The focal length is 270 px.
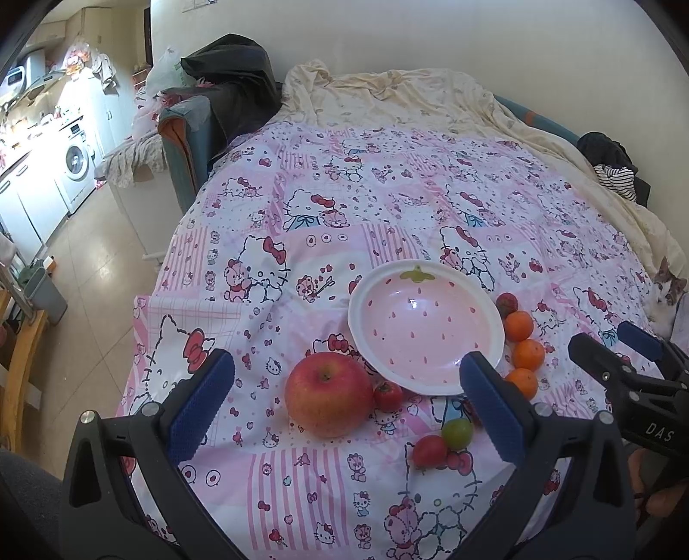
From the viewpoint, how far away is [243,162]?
461mm

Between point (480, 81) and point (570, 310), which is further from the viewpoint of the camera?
point (480, 81)

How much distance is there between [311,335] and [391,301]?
0.12 m

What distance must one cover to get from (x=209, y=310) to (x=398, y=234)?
294mm

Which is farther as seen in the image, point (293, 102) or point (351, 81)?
point (351, 81)

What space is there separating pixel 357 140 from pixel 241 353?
687mm

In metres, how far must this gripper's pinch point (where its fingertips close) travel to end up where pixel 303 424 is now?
0.12

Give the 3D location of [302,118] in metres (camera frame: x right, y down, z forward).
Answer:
(-0.171, -0.609, 0.887)

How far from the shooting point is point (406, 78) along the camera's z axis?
3.808ft

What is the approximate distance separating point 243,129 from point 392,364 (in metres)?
0.96

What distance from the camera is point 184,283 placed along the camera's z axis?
1.004 ft

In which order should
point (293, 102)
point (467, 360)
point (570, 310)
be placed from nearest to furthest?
point (467, 360) < point (570, 310) < point (293, 102)

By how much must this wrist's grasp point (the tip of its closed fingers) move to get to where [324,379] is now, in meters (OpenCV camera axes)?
(-0.018, 0.051, 0.079)

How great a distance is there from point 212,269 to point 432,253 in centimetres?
32.3

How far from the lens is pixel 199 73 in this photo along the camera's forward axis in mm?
757

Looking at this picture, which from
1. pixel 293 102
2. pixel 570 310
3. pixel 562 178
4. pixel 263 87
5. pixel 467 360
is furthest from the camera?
pixel 293 102

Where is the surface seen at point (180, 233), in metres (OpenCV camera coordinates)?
(-0.261, -0.068, 0.356)

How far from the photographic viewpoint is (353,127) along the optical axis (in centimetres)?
85.6

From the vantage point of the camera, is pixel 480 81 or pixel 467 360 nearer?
pixel 467 360

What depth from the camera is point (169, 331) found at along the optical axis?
245 millimetres

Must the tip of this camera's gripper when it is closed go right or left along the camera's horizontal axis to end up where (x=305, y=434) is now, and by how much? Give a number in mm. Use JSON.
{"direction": "left", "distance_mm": 38}

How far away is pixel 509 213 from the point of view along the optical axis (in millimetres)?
487

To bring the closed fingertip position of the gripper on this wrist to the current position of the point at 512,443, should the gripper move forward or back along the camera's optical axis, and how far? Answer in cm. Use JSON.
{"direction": "back", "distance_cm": 7.4}

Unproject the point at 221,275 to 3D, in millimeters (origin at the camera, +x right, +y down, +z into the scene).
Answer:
(-162, -1, 318)

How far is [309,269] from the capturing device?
357 mm

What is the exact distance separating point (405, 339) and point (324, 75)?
1.49 m

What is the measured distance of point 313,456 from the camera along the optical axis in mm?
189
